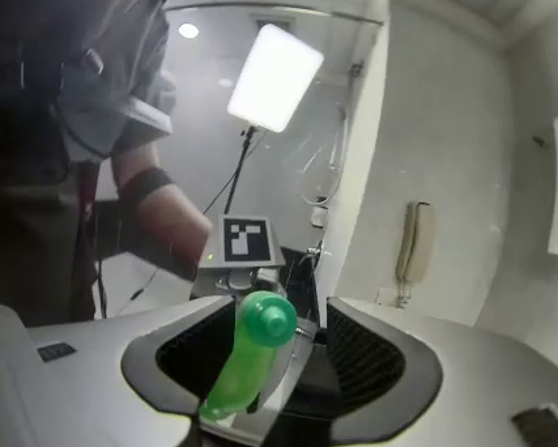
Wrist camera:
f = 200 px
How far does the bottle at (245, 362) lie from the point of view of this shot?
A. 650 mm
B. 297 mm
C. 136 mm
C
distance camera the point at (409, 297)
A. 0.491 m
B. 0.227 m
A
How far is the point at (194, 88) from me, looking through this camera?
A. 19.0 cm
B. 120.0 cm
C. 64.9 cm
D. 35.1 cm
B
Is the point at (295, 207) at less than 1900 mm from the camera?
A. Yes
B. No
A
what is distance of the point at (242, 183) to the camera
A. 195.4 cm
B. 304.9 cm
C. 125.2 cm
C
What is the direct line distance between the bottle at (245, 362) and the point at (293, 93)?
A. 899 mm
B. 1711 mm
A
